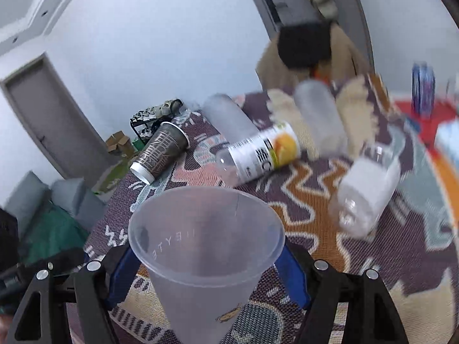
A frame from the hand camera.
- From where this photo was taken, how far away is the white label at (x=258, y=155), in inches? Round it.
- Around 11 inches
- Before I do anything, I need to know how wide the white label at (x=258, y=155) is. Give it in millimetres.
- Around 59 millimetres
